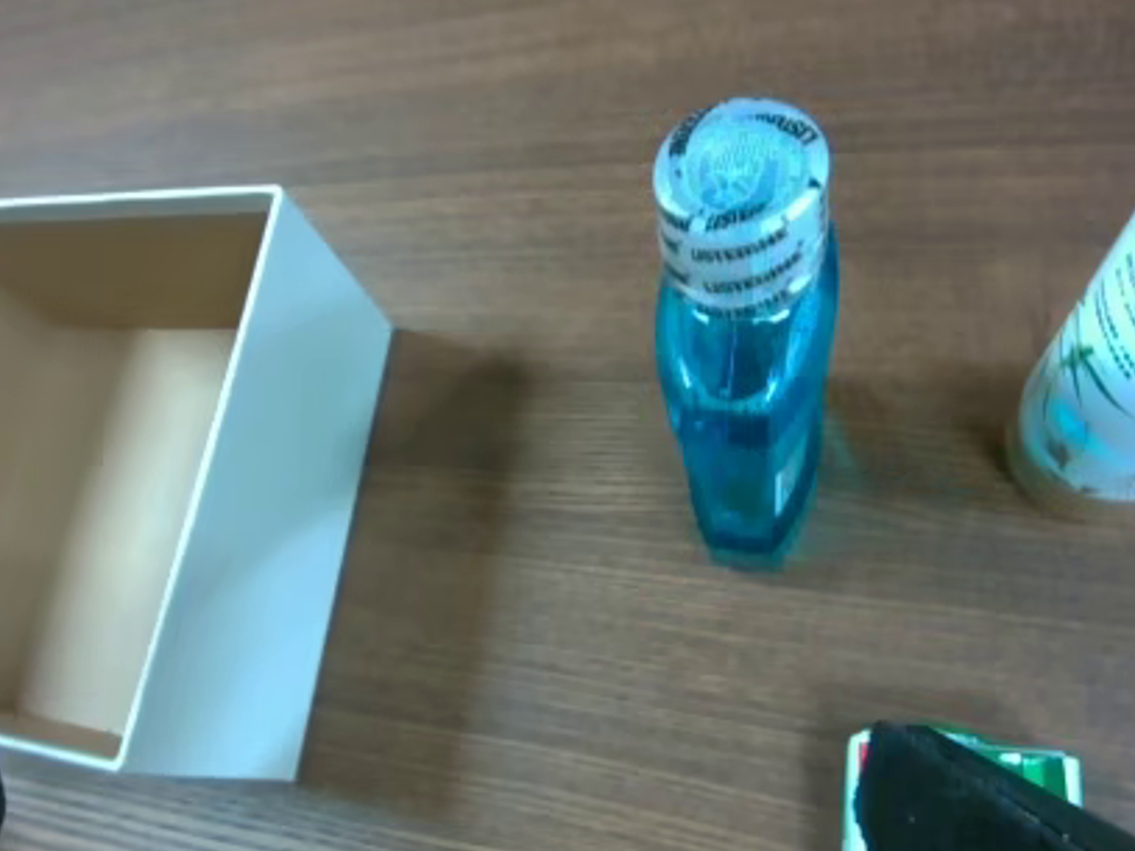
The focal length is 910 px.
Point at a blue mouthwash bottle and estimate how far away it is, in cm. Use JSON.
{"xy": [743, 171], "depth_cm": 16.4}
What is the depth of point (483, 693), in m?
0.318
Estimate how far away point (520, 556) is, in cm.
33.1
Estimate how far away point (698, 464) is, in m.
0.223
